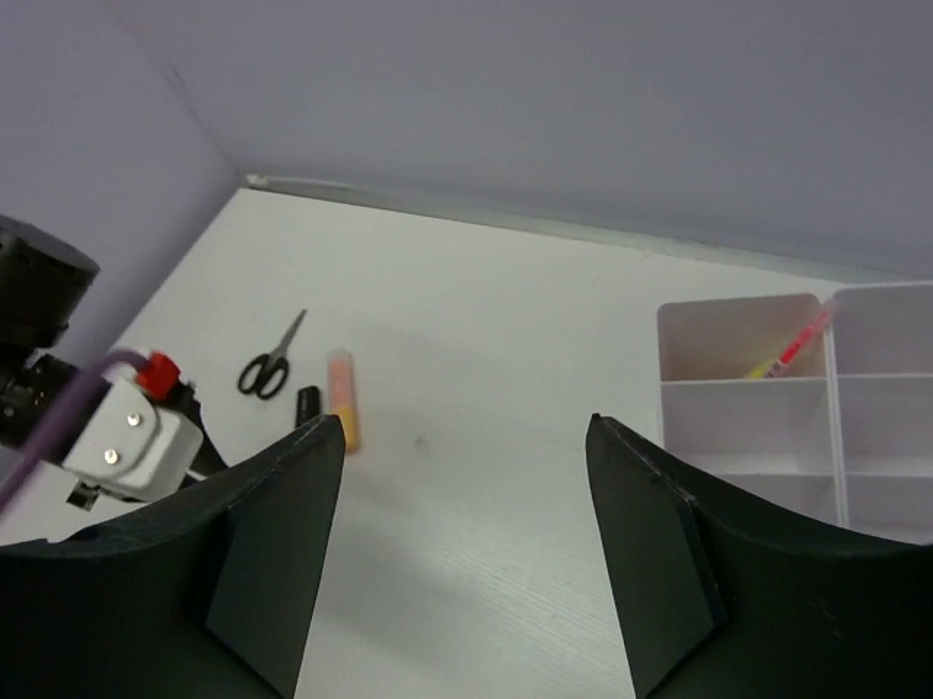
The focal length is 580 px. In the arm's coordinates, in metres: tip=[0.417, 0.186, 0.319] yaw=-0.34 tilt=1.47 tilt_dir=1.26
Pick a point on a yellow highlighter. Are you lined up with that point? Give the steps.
Yellow highlighter: at (341, 392)
Where the gripper would land if lowered straight down: (598, 627)
Error right in the image ≈ -0.220 m
Error up in the image ≈ 0.220 m
Image right, in the arm's axes = (cos(yaw), sin(yaw)) = (cos(-0.34), sin(-0.34)) = (0.943, -0.333)
Image up, in the arm's axes = (-sin(yaw), cos(yaw)) = (0.333, 0.943)
Move = error right × image right + error up × image up = -0.220 × (0.943, -0.333) + 0.220 × (0.333, 0.943) = (-0.134, 0.281) m
Target = tip + move = (0.417, 0.186) + (-0.134, 0.281) = (0.283, 0.467) m
Length of the move = √((-0.134)² + 0.281²) = 0.311 m
Lined up (within 0.02 m)? 0.311 ≥ 0.02, so no
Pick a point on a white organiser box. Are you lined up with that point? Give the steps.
White organiser box: at (827, 440)
Where the gripper would land if lowered straight down: (598, 627)
Error right in the image ≈ 0.153 m
Error up in the image ≈ 0.078 m
Image right, in the arm's axes = (cos(yaw), sin(yaw)) = (cos(-0.34), sin(-0.34)) = (0.943, -0.333)
Image up, in the arm's axes = (-sin(yaw), cos(yaw)) = (0.333, 0.943)
Move = error right × image right + error up × image up = 0.153 × (0.943, -0.333) + 0.078 × (0.333, 0.943) = (0.170, 0.023) m
Target = tip + move = (0.417, 0.186) + (0.170, 0.023) = (0.587, 0.209) m
Length of the move = √(0.170² + 0.023²) = 0.172 m
Lined up (within 0.02 m)? 0.172 ≥ 0.02, so no
